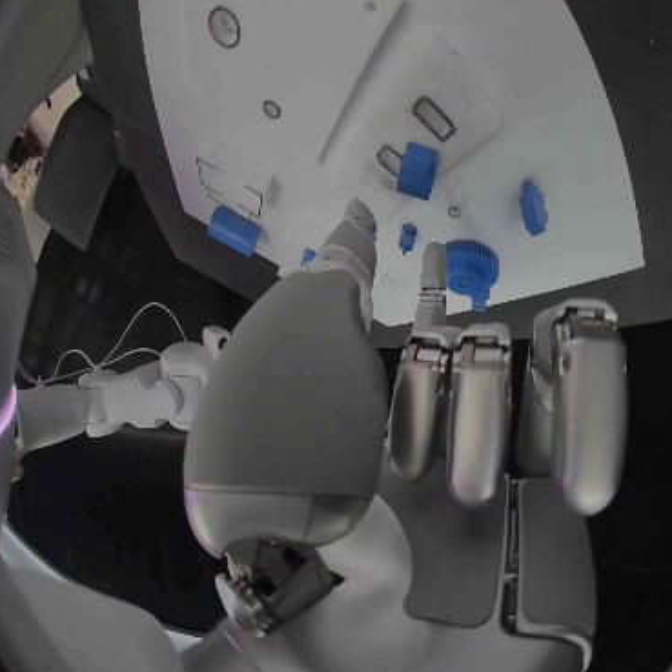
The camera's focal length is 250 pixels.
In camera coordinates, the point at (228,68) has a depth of 0.104 metres.
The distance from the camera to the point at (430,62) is 0.073 metres.
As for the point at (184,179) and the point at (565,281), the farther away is the point at (184,179).
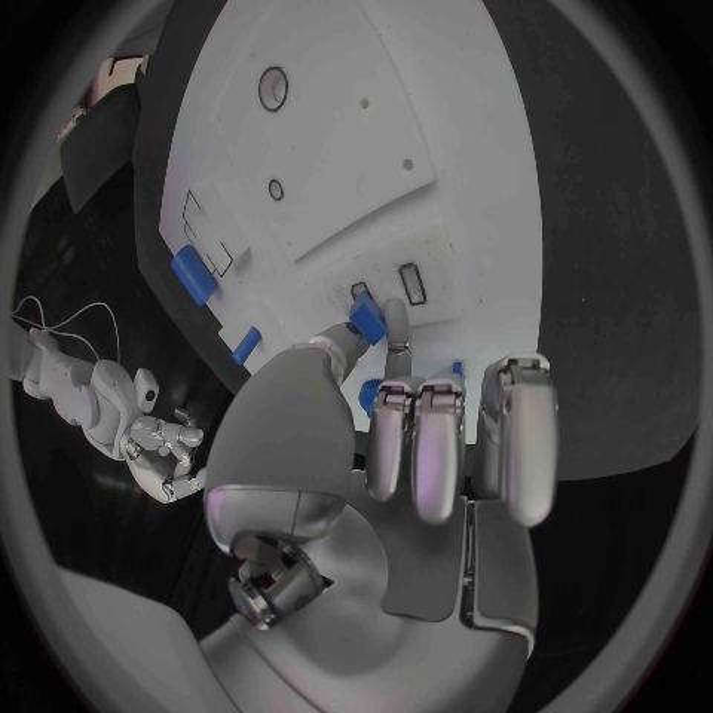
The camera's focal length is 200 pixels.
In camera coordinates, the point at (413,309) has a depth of 0.123 metres.
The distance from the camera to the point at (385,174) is 0.080 metres.
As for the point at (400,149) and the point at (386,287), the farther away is the point at (386,287).
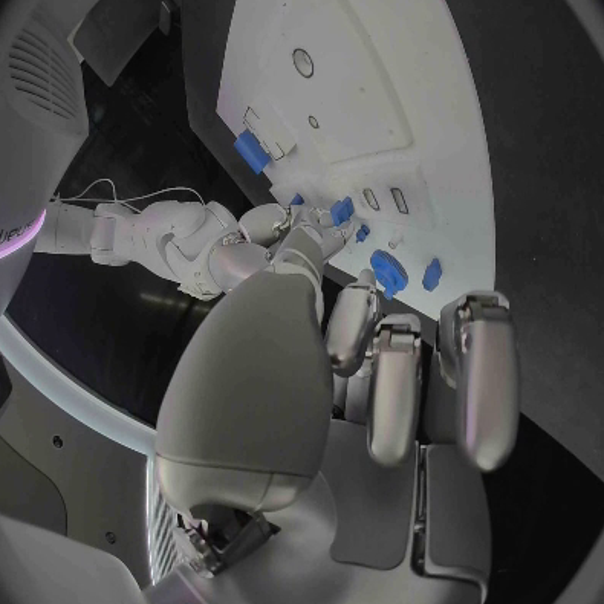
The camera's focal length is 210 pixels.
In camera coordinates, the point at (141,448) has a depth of 1.027 metres.
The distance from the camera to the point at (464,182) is 0.102 metres.
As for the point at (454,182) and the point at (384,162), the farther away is the point at (384,162).
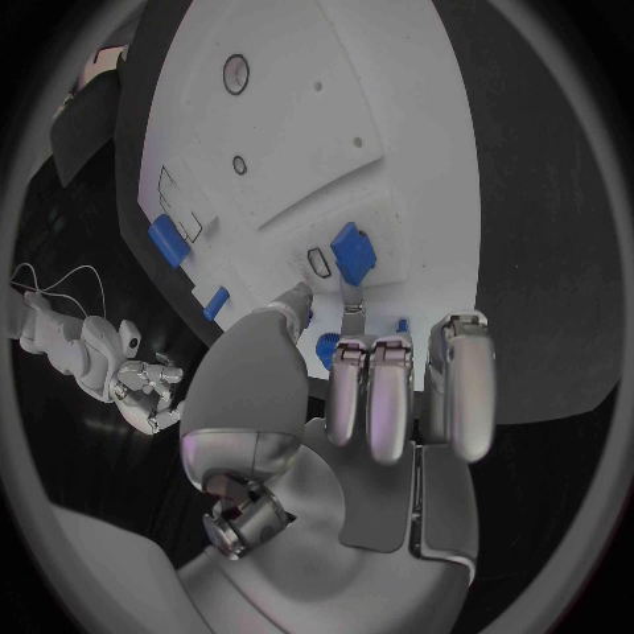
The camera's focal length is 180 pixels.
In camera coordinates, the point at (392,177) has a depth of 0.082 metres.
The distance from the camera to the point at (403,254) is 0.104 metres.
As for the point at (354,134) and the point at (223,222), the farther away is the point at (223,222).
